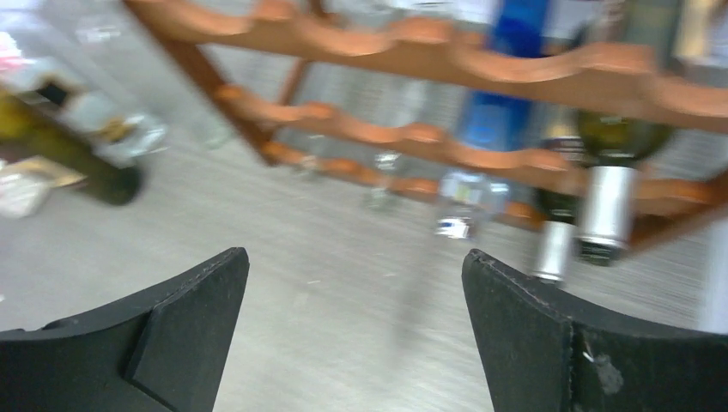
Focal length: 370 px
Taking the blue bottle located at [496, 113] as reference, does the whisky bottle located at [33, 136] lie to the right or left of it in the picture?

left

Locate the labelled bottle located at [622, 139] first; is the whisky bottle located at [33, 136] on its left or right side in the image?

left

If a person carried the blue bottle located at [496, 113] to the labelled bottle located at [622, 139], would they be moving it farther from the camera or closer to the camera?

closer

